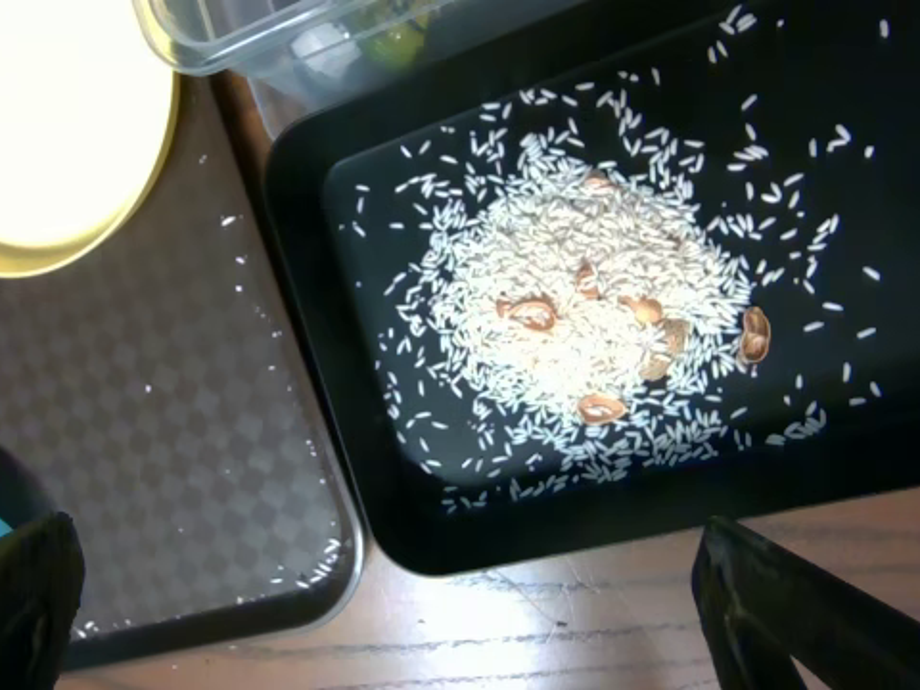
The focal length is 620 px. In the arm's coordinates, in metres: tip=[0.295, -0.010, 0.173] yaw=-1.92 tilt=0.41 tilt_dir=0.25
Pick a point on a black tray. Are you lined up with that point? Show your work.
Black tray: pixel (903, 85)
Spot straight below the gripper: (481, 388)
Offset right in the image ≈ 0.147 m
Offset up in the image ≈ 0.116 m
Image right, in the arm's axes = (cos(yaw), sin(yaw)) = (cos(-1.92), sin(-1.92)) = (-0.342, -0.940)
Image up, in the arm's axes = (-sin(yaw), cos(yaw)) = (0.940, -0.342)
Move = offset right * image right + offset up * image up = 0.147 * (-0.342, -0.940) + 0.116 * (0.940, -0.342) = (0.059, -0.178) m
Goal = tip + move = (0.295, -0.010) + (0.059, -0.178) = (0.354, -0.188) m
Distance to move = sqrt(0.059^2 + (-0.178)^2) = 0.188 m
Lined up (within 0.02 m)? 0.188 >= 0.02, so no
